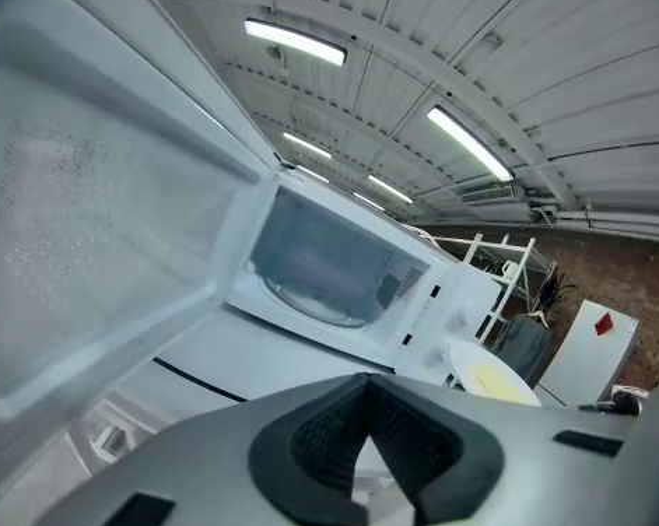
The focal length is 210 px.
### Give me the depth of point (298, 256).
Point (298, 256) sits about 23.0 inches away.

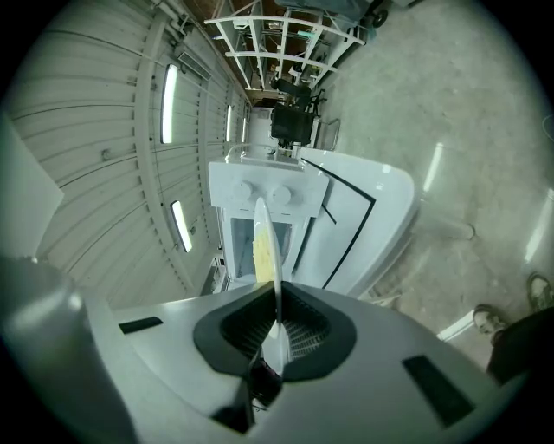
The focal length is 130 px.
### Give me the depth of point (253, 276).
Point (253, 276) sits about 19.4 inches away.

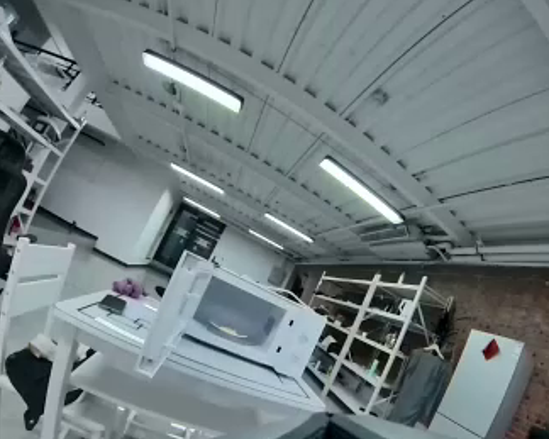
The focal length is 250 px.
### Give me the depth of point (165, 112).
Point (165, 112) sits about 158.5 inches away.

